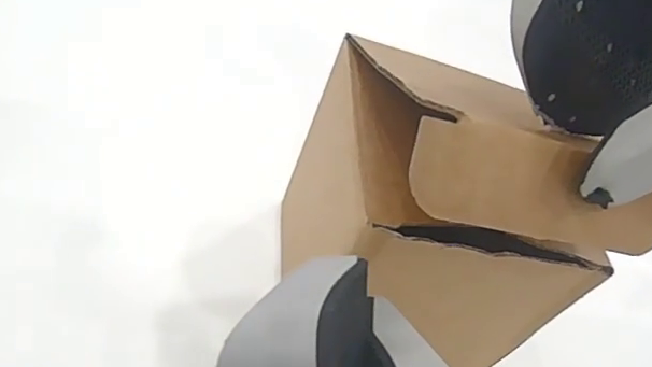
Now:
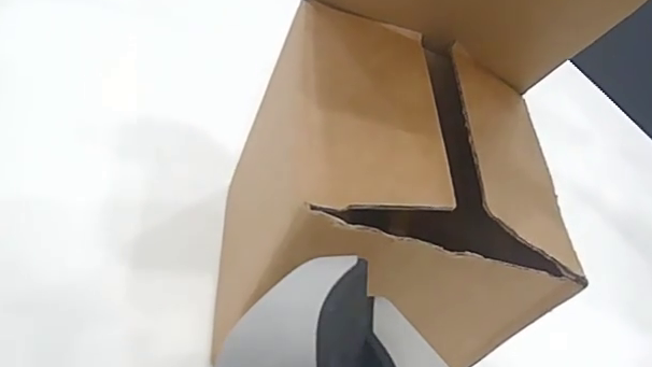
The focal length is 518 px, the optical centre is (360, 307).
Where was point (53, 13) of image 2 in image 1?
[118, 54]
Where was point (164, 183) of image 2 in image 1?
[217, 205]
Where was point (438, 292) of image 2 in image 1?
[466, 302]
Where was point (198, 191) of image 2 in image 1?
[248, 212]
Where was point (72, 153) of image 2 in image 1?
[137, 180]
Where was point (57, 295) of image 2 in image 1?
[125, 307]
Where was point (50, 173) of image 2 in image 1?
[118, 199]
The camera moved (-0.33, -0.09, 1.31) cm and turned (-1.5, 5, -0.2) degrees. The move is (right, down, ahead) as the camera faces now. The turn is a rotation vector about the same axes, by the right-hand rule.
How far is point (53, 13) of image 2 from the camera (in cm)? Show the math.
Same point in image 1: (118, 54)
Lens distortion: too large to triangulate
Depth by eye: about 21.0 cm
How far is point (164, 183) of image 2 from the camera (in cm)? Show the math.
Same point in image 1: (217, 205)
Lens distortion: small
Corrected for the turn = (217, 205) rotated by (1.5, -5, 0.2) degrees = (166, 187)
Shift in y = 187 - 183 = 4 px, too small to triangulate
Depth by eye: about 19.1 cm
